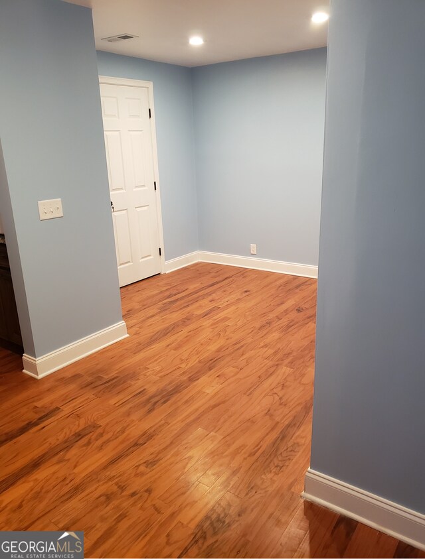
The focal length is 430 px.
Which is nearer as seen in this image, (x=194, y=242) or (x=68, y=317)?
(x=68, y=317)

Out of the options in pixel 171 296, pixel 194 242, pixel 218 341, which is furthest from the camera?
pixel 194 242

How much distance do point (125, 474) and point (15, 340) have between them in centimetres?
168

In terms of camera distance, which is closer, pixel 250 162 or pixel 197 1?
pixel 197 1

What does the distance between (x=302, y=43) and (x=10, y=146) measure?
2.94 m

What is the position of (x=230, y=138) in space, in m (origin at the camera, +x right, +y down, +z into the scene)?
(0.21, -1.70, 5.12)

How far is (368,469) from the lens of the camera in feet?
5.57

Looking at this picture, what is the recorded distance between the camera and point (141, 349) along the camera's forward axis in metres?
3.33

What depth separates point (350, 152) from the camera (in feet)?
4.75

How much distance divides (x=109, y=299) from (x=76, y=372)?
2.09ft

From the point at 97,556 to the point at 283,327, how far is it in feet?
7.68

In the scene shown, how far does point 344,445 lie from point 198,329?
205cm

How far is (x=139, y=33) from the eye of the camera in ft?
11.4

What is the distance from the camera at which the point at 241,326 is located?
3.70 m

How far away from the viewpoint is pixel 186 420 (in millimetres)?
2455

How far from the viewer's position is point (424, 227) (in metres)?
1.37

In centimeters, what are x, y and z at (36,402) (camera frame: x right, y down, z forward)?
(-110, 77, 266)

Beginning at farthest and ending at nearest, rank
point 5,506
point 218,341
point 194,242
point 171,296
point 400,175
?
point 194,242 > point 171,296 > point 218,341 > point 5,506 > point 400,175

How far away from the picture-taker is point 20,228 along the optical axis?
8.77 feet

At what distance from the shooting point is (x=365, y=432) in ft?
5.50

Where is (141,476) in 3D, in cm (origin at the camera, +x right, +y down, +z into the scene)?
(-34, 94, 204)

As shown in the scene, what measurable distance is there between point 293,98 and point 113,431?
3.82 metres
